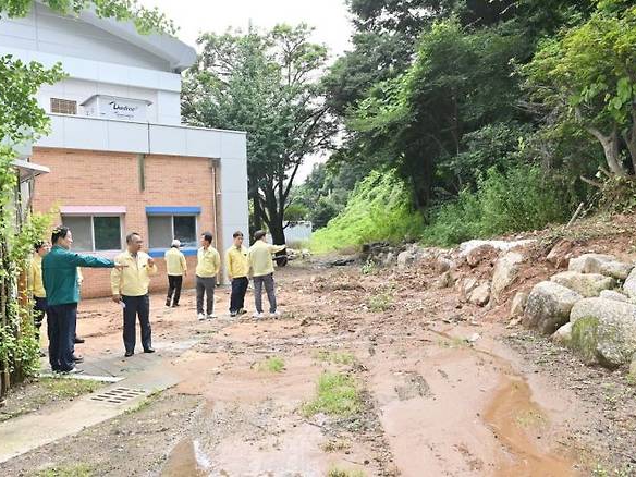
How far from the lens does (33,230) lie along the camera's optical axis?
641cm

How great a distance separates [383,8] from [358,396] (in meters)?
21.7

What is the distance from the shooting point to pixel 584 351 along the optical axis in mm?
5956

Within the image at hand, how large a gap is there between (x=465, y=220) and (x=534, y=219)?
9.65 ft

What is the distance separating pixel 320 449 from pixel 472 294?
19.8 ft

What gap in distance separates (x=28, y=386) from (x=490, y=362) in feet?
16.5

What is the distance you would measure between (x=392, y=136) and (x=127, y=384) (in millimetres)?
14004

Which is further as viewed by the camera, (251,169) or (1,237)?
(251,169)

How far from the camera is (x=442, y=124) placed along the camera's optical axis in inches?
739

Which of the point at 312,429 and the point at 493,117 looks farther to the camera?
the point at 493,117

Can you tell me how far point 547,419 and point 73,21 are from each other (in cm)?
2048

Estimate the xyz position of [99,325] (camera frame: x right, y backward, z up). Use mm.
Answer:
(-4404, -11688, -1747)

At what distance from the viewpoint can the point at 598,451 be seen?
13.1 ft

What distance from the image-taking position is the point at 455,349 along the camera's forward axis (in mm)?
7097

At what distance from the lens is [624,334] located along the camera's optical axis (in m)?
5.57

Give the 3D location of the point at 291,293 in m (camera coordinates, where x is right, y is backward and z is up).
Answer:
(-0.71, -15.36, -1.47)

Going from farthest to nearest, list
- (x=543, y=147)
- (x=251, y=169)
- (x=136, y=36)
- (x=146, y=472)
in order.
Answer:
(x=251, y=169) > (x=136, y=36) > (x=543, y=147) > (x=146, y=472)

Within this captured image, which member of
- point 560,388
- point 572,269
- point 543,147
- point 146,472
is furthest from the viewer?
point 543,147

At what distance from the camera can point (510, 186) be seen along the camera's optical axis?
1324cm

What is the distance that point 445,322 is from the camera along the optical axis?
8745mm

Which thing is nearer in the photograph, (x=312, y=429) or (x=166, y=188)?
(x=312, y=429)

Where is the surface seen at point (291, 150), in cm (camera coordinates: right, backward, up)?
(-118, -2567, 391)

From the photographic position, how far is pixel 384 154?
759 inches
